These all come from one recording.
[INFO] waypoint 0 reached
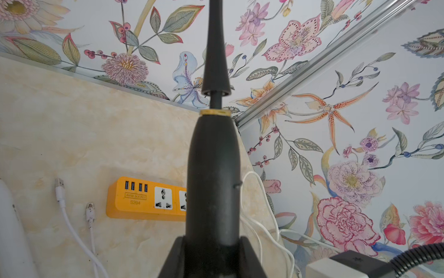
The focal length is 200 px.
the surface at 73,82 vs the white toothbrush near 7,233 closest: the white toothbrush near 7,233
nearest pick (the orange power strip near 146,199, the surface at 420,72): the orange power strip near 146,199
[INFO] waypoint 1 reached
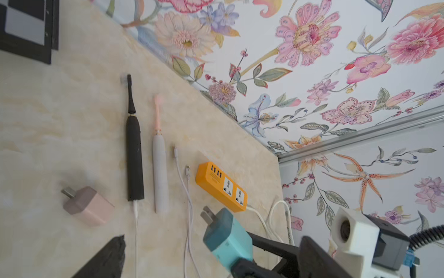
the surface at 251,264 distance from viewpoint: 18 cm
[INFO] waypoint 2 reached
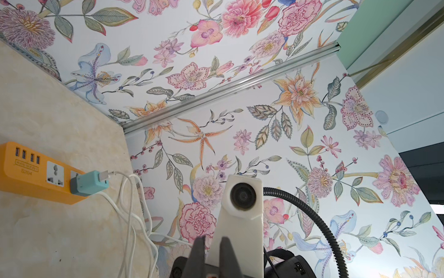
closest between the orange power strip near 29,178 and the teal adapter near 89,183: the orange power strip
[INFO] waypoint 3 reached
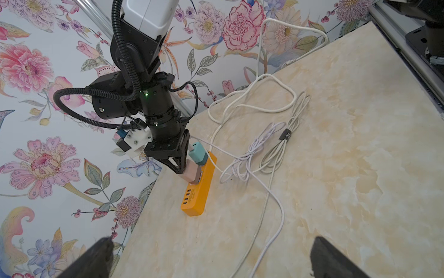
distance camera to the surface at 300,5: 60 cm
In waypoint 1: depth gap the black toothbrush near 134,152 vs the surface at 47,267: 11 cm
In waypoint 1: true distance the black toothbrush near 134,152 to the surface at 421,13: 62 cm
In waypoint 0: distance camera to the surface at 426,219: 49 cm
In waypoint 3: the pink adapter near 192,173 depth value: 48 cm
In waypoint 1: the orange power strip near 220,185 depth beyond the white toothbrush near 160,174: 11 cm
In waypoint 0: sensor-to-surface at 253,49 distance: 51 cm
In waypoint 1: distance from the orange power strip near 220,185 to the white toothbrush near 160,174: 16 cm
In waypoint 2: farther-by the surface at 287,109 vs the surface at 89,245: 48 cm
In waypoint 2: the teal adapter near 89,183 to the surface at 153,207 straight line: 45 cm
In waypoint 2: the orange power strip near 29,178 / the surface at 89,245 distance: 18 cm
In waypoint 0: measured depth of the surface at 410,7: 54 cm
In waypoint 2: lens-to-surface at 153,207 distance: 75 cm
